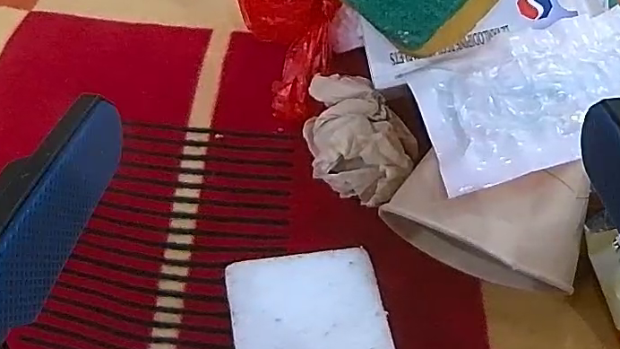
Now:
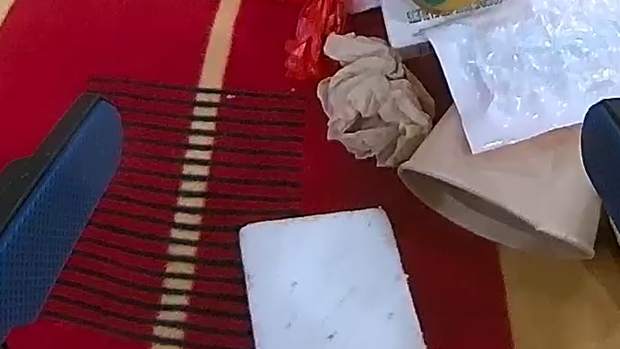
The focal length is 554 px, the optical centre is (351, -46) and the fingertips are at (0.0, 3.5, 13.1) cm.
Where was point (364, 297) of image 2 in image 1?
[345, 333]
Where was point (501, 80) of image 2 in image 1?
[478, 125]
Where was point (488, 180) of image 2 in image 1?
[465, 223]
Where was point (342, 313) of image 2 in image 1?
[324, 348]
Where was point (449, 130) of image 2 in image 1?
[427, 174]
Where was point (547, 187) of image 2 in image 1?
[525, 227]
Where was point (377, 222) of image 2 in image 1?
[358, 261]
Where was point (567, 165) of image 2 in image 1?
[546, 204]
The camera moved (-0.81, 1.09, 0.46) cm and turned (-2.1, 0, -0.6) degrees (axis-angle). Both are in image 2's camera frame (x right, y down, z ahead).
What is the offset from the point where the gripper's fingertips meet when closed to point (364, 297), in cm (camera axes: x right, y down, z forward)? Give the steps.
In image 1: (345, 333)
Lens distortion: too large to triangulate
Depth: about 16.6 cm
Right of the camera: about 0.5 cm
Down from the camera: about 11.9 cm
Offset = (right, down, depth) - fingertips = (0.5, 11.9, 16.6) - (0.0, 3.5, 13.1) = (0.5, 8.4, 3.5) cm
Between the fingers? no
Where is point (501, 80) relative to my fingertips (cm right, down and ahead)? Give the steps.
In image 1: (478, 125)
Lens distortion: small
Without the rotation = (478, 125) rotated by (2.1, 0, 0.6) degrees = (475, 104)
Parallax in x = 475 - 501 = -26 px
Pixels from centre = 475 - 351 = 124 px
Depth = (focal length * move right - pixels from centre * move ahead) / parallax = (554 * (-0.81) - 124 * 0.46) / (-26) = (-448.74 - 57.04) / (-26) = -505.78 / (-26) = 19.5 cm
Right of the camera: about 5.5 cm
Down from the camera: about 4.6 cm
Offset = (right, down, depth) - fingertips = (5.5, 4.6, 19.5) - (0.0, 3.5, 13.1) = (5.5, 1.1, 6.4) cm
Between the fingers? no
